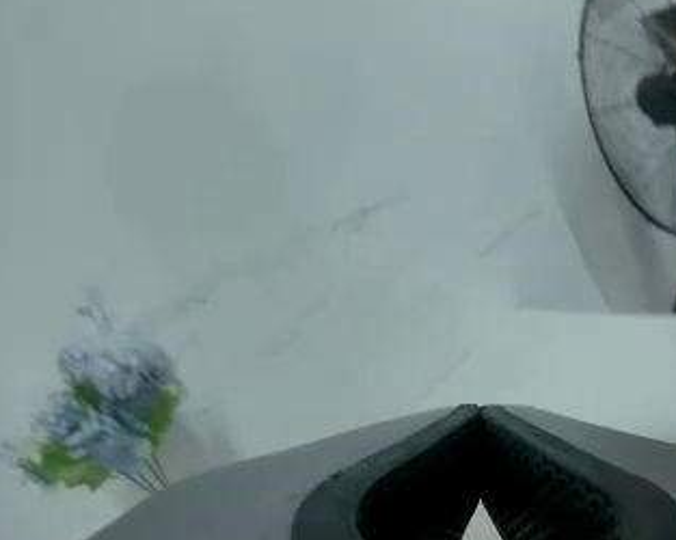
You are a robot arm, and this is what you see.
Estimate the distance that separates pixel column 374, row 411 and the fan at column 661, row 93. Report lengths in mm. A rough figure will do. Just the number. 987
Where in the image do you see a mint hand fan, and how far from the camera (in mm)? not in frame
